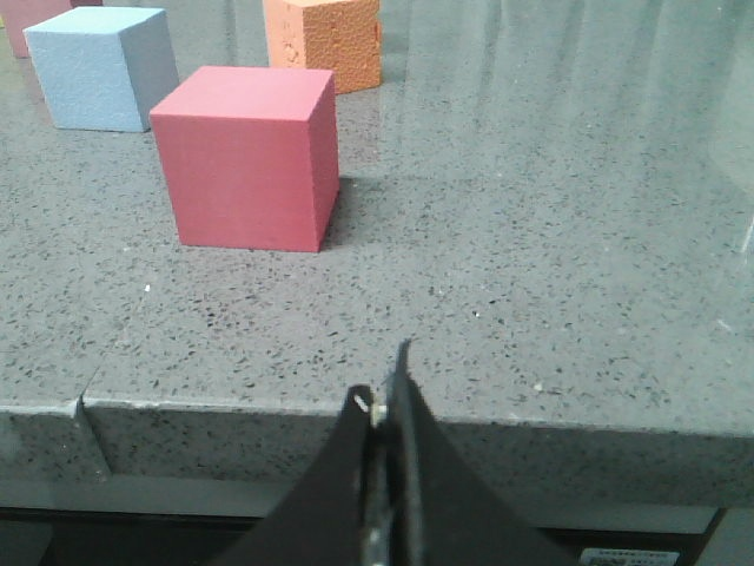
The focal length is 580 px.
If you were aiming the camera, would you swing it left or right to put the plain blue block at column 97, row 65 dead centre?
left
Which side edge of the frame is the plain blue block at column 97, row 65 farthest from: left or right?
right
